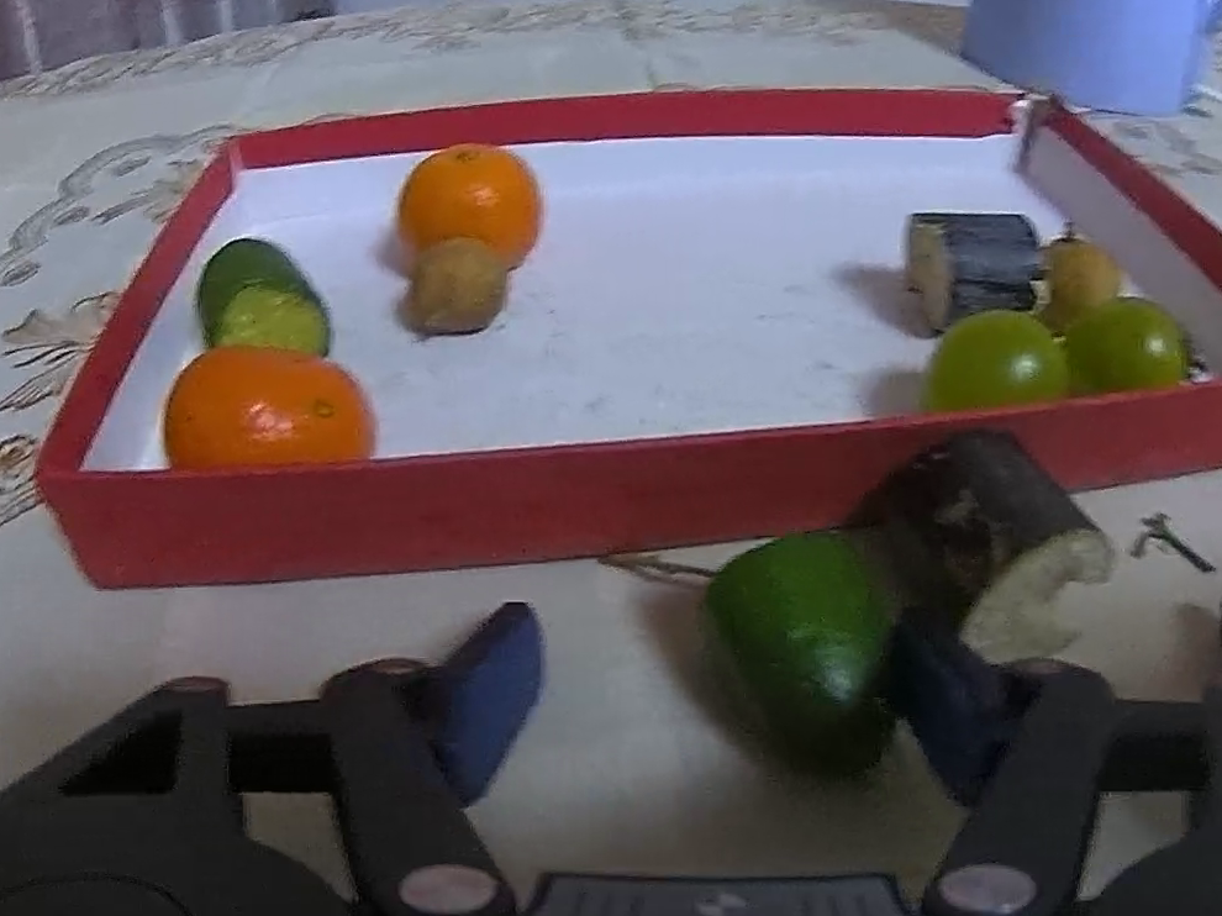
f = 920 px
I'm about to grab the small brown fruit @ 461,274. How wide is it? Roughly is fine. approx. 26mm
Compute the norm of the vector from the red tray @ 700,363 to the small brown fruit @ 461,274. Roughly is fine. approx. 68mm
